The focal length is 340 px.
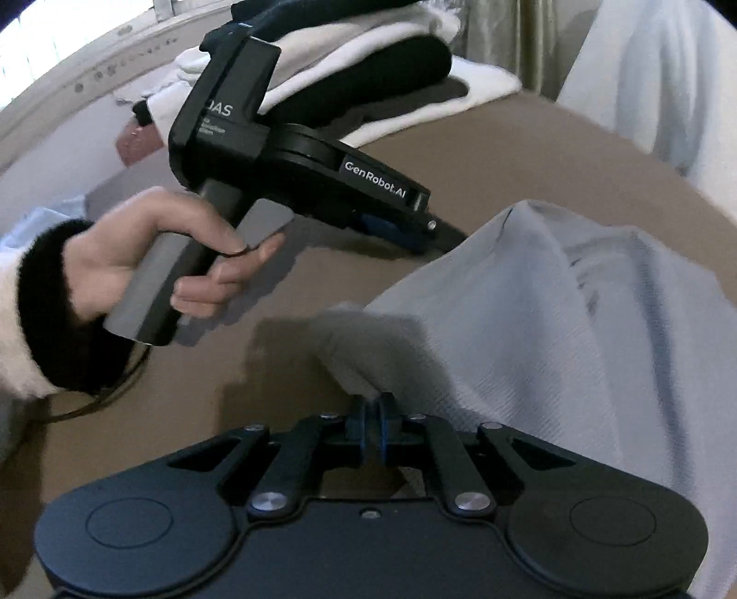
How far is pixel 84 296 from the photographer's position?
0.465ft

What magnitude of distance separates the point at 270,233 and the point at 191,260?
46 mm

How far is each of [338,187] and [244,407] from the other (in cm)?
13.2

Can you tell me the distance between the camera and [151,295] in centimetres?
15.5

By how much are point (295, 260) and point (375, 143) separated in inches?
8.10

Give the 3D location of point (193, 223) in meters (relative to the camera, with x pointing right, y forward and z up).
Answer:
(-0.087, 0.151, 0.050)

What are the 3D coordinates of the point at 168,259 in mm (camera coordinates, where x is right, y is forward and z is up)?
(-105, 156, 34)

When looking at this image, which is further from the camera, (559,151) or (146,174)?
(146,174)

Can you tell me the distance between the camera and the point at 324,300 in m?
0.23

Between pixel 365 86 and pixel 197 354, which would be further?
pixel 365 86

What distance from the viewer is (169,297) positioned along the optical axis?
16.1cm

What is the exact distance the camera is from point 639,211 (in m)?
0.26

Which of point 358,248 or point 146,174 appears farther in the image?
point 146,174

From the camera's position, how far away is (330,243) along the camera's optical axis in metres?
0.27

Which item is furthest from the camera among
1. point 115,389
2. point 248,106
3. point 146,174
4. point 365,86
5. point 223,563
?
point 146,174

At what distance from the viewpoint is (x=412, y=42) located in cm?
30.5

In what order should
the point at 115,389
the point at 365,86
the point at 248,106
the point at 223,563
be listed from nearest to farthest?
the point at 223,563, the point at 248,106, the point at 115,389, the point at 365,86

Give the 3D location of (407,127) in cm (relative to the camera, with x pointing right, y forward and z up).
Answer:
(4.7, 37.7, 24.4)

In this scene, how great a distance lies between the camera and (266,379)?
0.20 metres

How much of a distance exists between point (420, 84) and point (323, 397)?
385 millimetres

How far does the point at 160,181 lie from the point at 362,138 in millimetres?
313

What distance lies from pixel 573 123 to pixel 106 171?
1.20m

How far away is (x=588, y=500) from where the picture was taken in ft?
0.16
